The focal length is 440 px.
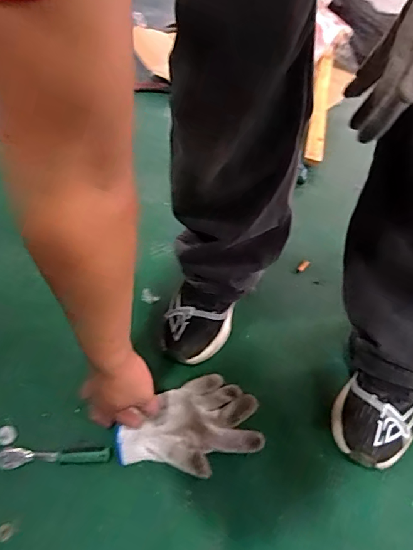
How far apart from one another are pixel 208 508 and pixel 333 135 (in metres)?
0.804

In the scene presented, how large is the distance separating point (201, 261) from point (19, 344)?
1.103ft

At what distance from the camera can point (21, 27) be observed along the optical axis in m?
0.212

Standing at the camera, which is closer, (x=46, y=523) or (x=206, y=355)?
(x=46, y=523)

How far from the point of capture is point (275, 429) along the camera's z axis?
2.068ft

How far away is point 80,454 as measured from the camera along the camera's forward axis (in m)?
0.579

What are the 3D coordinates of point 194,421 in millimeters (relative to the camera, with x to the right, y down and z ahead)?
(-16, 207, 620)

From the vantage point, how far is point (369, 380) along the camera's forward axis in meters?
0.616

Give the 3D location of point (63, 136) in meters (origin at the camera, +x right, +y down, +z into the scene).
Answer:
(-0.087, -0.084, 0.264)

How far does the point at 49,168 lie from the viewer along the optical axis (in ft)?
0.905

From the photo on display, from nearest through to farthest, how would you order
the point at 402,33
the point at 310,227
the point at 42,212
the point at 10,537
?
the point at 42,212 → the point at 402,33 → the point at 10,537 → the point at 310,227

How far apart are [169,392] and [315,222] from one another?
542 millimetres

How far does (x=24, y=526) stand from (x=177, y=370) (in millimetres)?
283

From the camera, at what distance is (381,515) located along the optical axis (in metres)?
0.556

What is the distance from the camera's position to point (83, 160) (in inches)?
11.21

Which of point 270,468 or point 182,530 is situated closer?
point 182,530

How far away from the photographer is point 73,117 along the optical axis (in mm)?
258

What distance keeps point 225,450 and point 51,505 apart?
233mm

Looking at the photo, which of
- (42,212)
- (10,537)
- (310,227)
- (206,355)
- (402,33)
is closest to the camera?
(42,212)

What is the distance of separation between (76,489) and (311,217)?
2.360 feet

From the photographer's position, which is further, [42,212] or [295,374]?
[295,374]

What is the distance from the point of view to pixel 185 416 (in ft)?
2.045

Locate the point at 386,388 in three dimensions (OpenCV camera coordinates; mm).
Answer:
(248, 156, 600)
